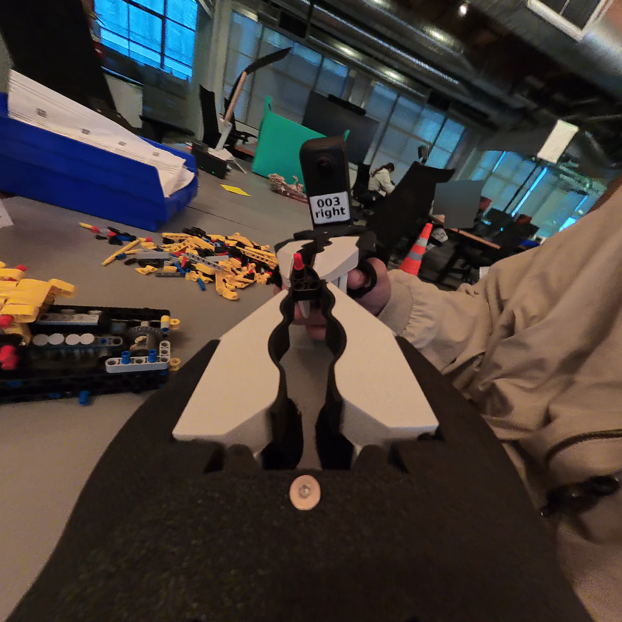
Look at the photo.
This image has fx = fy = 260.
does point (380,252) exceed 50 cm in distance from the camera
yes
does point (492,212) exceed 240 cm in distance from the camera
yes
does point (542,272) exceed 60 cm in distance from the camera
no
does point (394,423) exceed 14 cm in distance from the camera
no
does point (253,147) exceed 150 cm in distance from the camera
yes
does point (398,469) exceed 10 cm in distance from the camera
no
